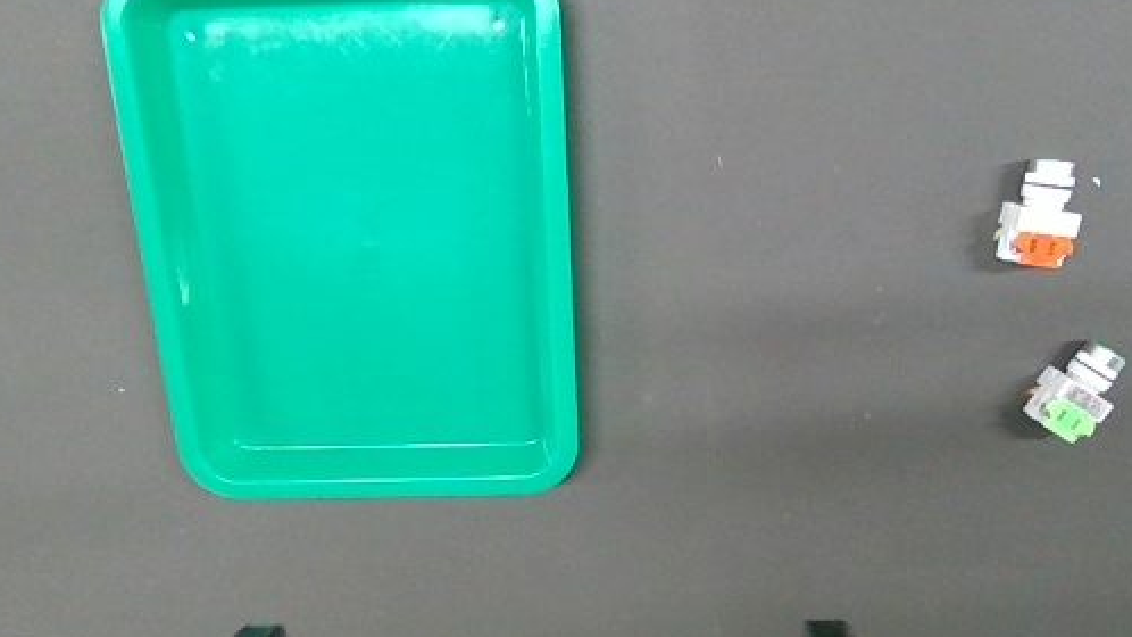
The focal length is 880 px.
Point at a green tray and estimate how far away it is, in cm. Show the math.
Pixel: (342, 128)
Opposite edges: (139, 236), (566, 217)
Apparent size = sqrt((566 - 139)^2 + (236 - 217)^2) = 427 px
Actual size ≈ 26.1 cm
Depth = focal length * actual size / apparent size = 880 * 26.1 / 427 = 53.8 cm
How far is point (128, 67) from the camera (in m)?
0.51
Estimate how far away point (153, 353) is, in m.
0.59
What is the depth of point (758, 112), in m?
0.53
